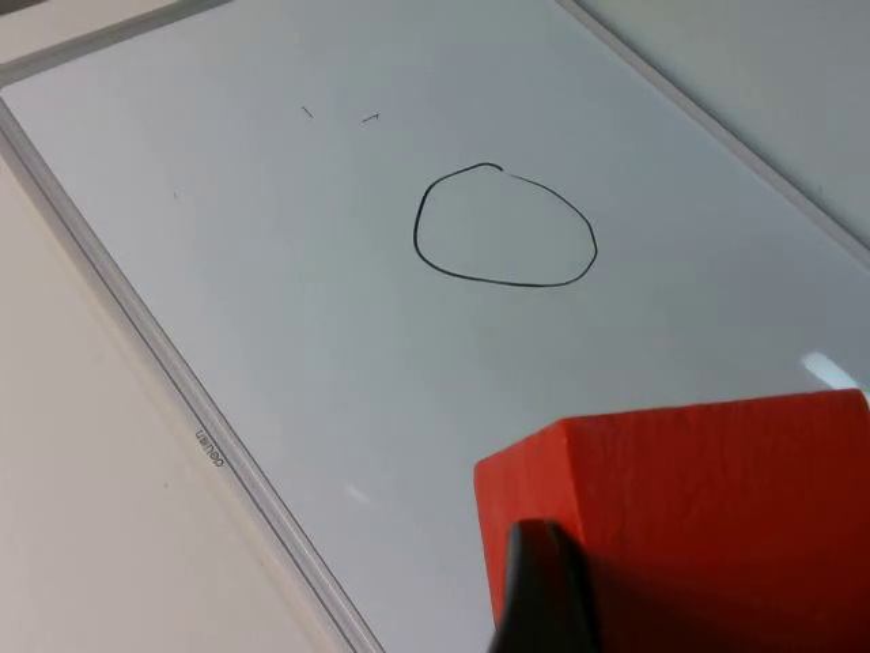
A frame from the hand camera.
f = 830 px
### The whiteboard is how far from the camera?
18.7 in

